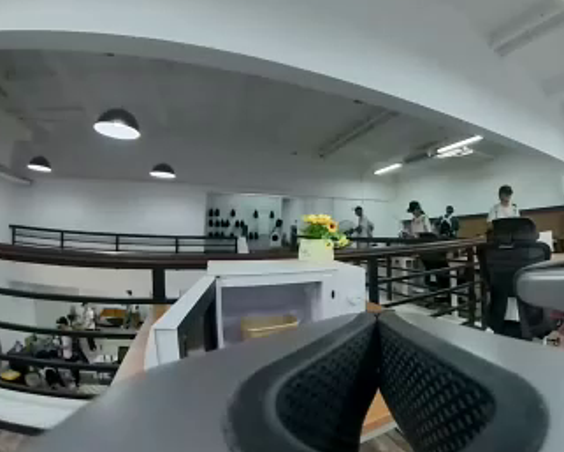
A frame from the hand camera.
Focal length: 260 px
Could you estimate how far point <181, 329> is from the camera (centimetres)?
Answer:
About 36.8 centimetres from the camera.
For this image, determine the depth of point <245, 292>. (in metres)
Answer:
About 0.862 metres from the camera.
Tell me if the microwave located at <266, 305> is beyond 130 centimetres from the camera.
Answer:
no
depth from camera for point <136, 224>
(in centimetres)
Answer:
The camera is 548.1 centimetres from point <136, 224>.
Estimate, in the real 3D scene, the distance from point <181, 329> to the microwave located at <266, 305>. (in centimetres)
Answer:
Just about 53.5 centimetres.
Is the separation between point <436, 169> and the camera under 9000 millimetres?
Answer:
yes
